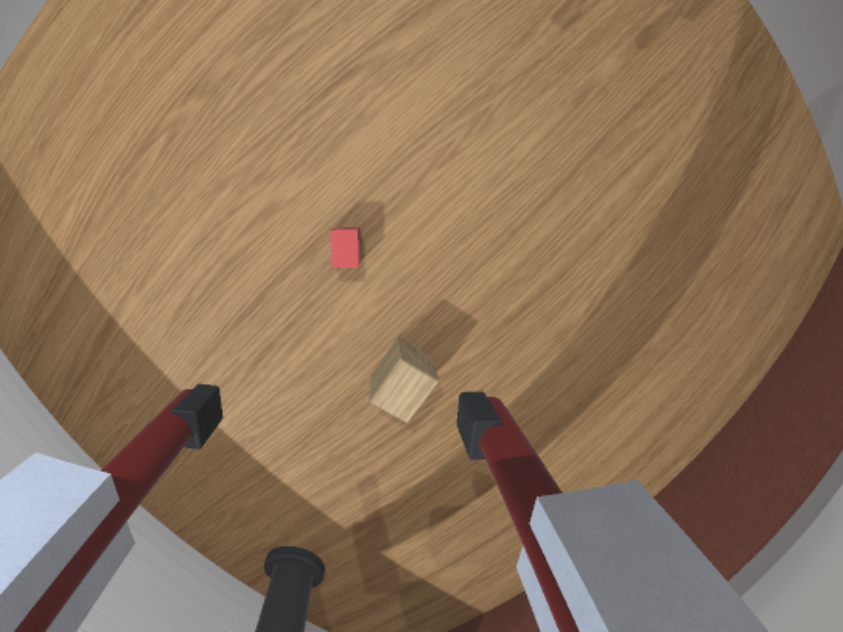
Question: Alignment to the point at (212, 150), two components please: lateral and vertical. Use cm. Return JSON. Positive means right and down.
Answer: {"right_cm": -15.9, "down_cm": -13.3}

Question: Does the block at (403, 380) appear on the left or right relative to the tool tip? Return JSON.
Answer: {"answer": "right"}

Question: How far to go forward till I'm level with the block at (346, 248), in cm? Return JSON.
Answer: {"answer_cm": 26.5}

